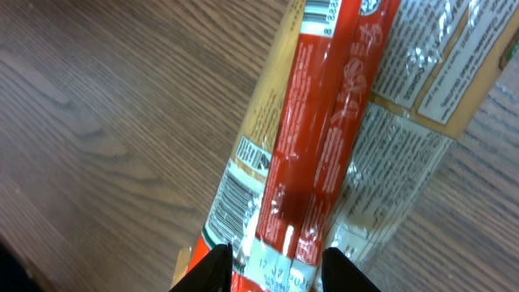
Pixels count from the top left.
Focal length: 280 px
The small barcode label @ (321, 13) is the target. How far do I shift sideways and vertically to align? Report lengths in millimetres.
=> Move the gripper 14 mm to the right and 75 mm up.
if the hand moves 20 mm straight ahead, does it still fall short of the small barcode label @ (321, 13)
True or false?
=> true
